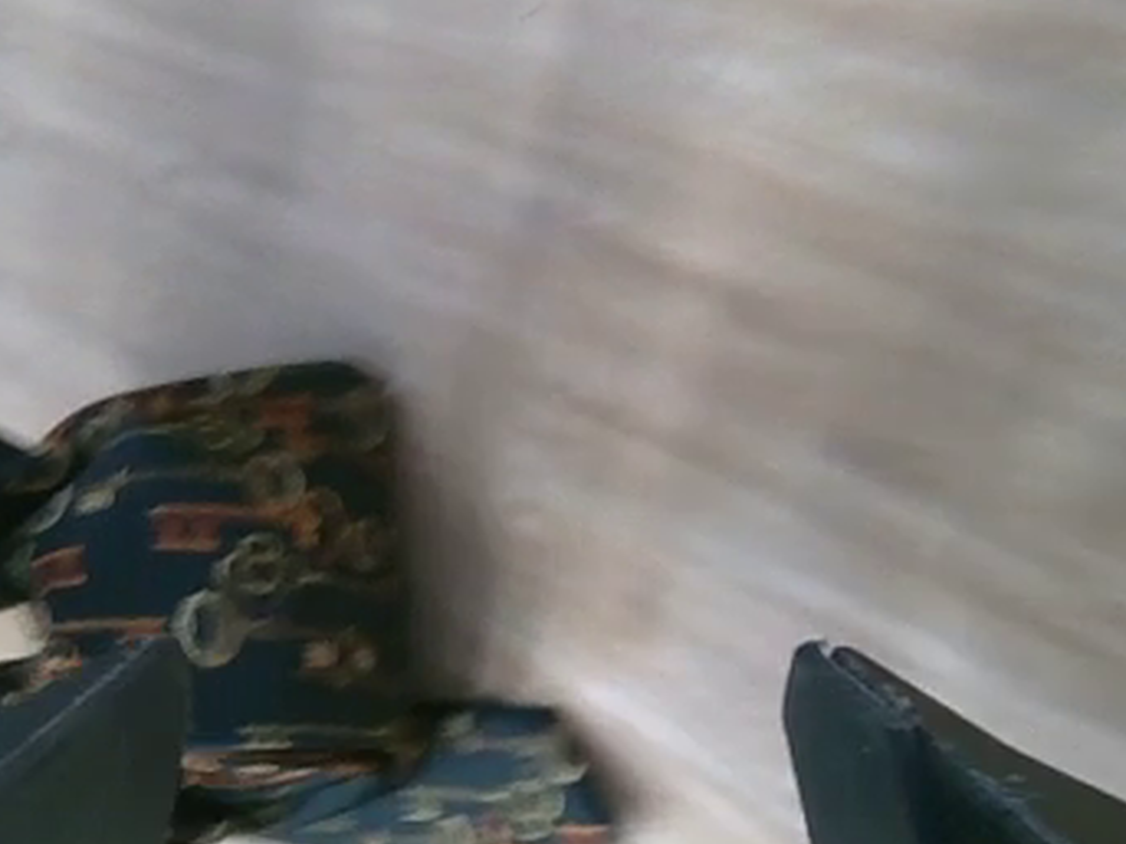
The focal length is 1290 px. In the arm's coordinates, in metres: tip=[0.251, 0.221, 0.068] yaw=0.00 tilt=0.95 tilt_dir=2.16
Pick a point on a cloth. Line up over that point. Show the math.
Cloth: at (215, 513)
Going straight down, the gripper lands at: (715, 604)
Gap right in the picture ≈ -0.061 m
Gap up in the picture ≈ 0.013 m
Picture right, in the arm's axes = (cos(yaw), sin(yaw)) = (cos(0.00), sin(0.00)) = (1.000, 0.000)
Picture up, in the arm's axes = (-sin(yaw), cos(yaw)) = (0.000, 1.000)
Move = gap right × picture right + gap up × picture up = -0.061 × (1.000, 0.000) + 0.013 × (0.000, 1.000) = (-0.061, 0.013) m
Goal = tip + move = (0.251, 0.221) + (-0.061, 0.013) = (0.190, 0.234) m
Length of the move = √((-0.061)² + 0.013²) = 0.062 m
Lined up before the move (within 0.02 m)? 0.062 ≥ 0.02, so no
